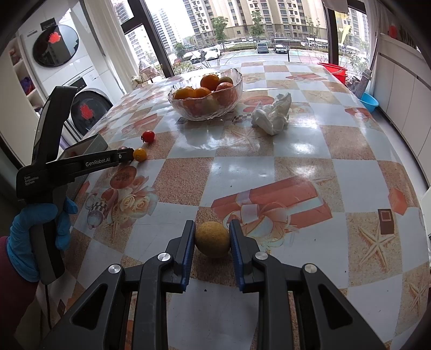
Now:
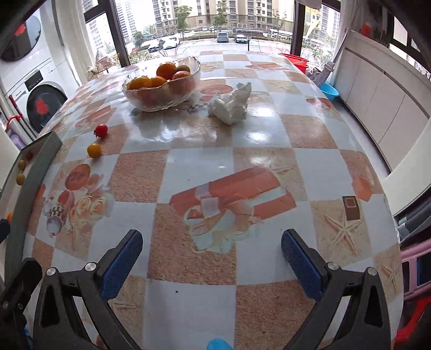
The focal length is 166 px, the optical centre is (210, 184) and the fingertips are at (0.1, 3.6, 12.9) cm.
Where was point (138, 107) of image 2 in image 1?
[184, 116]
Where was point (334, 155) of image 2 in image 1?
[371, 166]
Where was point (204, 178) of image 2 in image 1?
[246, 185]
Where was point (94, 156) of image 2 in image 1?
[141, 160]
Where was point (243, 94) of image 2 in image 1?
[284, 105]
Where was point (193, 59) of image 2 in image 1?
[235, 70]
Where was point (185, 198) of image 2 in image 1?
[226, 203]
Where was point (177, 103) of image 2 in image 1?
[221, 113]
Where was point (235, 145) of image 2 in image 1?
[277, 155]
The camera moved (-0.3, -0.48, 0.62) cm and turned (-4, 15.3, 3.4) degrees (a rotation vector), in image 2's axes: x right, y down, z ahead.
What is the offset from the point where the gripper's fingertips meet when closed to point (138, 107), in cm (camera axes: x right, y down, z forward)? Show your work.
Same point in image 1: (184, 116)
Lens distortion: too large to triangulate
Depth by eye ≈ 20.0 cm
Right of the camera ≈ -10.2 cm
Down from the camera ≈ -10.8 cm
From the fingertips = (right, down, depth) - fingertips = (-10.2, -10.8, 20.0) - (0.1, 3.6, 12.9) = (-10.3, -14.4, 7.1) cm
Between the fingers? no
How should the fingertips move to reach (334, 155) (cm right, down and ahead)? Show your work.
Same point in image 1: (371, 166)
Lens distortion: too large to triangulate
Depth by eye ≈ 14.9 cm
Right of the camera ≈ 14.1 cm
Down from the camera ≈ -3.3 cm
From the fingertips = (right, down, depth) - fingertips = (14.1, -3.3, 14.9) - (0.1, 3.6, 12.9) = (14.0, -6.9, 2.0) cm
Between the fingers? no
